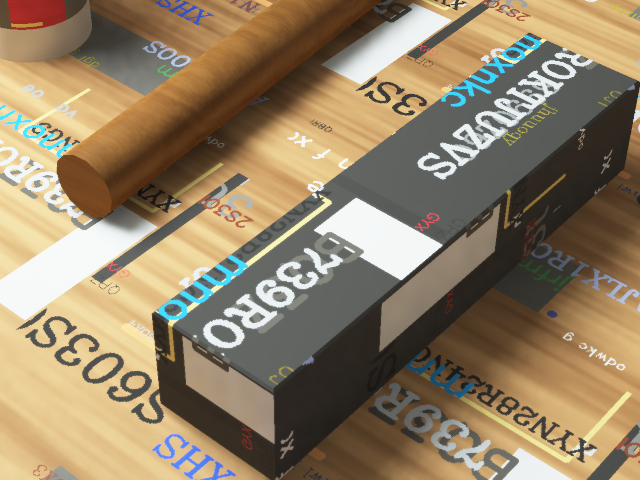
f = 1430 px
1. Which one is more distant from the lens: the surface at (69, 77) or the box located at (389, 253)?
the surface at (69, 77)
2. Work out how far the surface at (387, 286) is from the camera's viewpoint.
roughly 0.405 m
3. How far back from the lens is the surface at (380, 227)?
roughly 0.424 m
